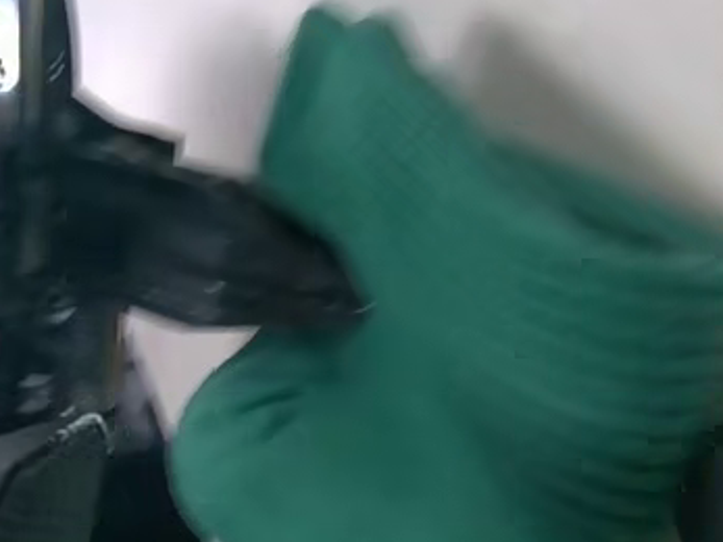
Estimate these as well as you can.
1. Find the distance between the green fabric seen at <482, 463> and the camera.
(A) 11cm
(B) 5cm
(A)
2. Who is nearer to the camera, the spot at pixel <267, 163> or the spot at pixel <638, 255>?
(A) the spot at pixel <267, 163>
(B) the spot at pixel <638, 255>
(B)
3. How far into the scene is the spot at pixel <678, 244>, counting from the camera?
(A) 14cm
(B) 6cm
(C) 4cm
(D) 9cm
(D)
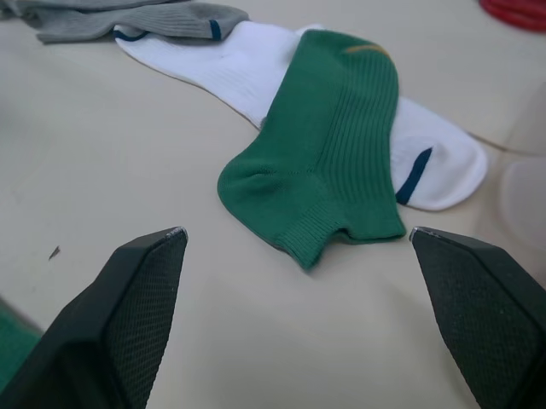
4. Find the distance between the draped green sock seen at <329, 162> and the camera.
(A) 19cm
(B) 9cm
(A)
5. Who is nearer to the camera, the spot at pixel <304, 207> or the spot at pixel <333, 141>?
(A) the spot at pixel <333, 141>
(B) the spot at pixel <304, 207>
(B)
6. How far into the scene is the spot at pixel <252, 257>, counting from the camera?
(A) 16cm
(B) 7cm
(A)
